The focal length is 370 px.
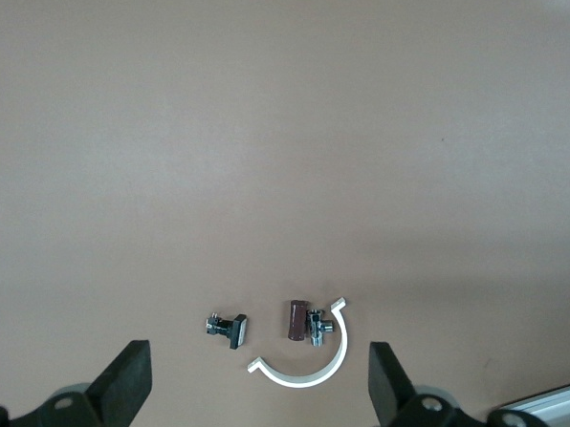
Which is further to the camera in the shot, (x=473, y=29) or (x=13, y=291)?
(x=13, y=291)

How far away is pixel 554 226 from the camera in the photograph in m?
0.601

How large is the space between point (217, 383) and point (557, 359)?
0.576 m

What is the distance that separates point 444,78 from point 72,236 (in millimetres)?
661

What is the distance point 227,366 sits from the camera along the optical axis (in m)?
0.624

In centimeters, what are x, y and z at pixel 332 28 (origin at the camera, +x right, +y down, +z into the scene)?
(7.5, -29.3, 59.0)

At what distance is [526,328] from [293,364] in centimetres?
39.6

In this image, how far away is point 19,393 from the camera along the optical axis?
2.078 ft

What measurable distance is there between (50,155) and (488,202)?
0.723 meters

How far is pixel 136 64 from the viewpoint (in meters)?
0.599

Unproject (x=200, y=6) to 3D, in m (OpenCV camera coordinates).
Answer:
(-0.134, -0.330, 0.593)

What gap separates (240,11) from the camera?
0.592m

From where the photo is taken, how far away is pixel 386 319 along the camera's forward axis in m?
0.613

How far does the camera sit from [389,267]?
1.994ft

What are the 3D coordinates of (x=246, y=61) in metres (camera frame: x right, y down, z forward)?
(-0.062, -0.242, 0.596)

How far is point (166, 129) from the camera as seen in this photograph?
0.604 metres

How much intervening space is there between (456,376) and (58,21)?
2.885 ft

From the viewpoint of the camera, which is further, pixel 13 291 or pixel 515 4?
pixel 13 291

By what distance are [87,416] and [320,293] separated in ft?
1.742

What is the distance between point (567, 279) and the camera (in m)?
0.606
